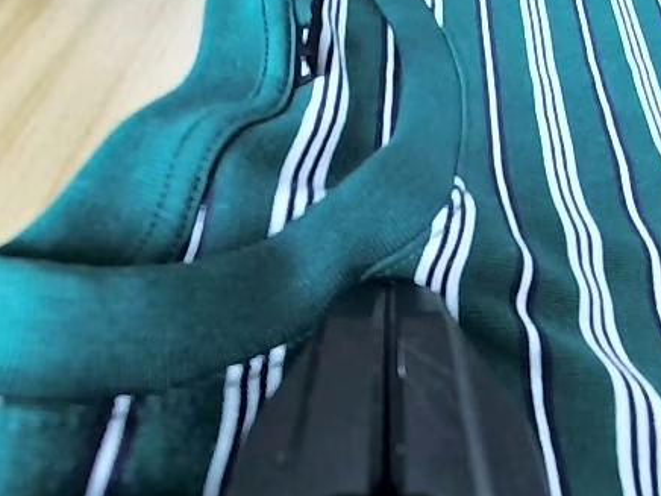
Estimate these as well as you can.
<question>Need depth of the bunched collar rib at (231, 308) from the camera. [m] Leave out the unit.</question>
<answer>0.088</answer>
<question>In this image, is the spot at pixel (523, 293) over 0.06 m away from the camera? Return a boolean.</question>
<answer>true</answer>
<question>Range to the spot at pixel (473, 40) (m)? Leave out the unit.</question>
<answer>0.152</answer>
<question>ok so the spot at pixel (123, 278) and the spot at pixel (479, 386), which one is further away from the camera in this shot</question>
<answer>spot at pixel (123, 278)</answer>
